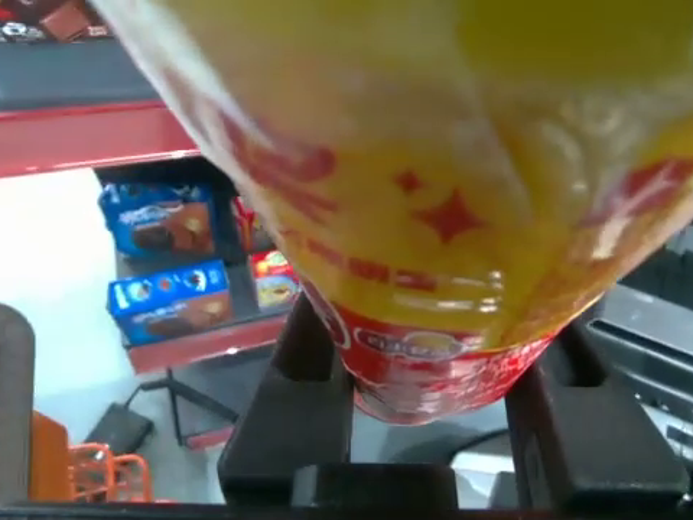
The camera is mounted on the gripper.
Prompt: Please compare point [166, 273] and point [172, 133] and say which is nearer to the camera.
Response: Point [172, 133]

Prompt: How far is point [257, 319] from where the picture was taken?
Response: 67.1 centimetres

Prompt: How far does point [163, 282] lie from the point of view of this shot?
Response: 62.1 centimetres

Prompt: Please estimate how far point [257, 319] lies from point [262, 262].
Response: 8.1 centimetres

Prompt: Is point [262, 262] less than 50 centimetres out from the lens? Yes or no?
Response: No

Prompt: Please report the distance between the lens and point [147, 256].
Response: 69.7 centimetres

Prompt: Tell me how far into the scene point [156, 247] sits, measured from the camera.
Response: 69.1 centimetres

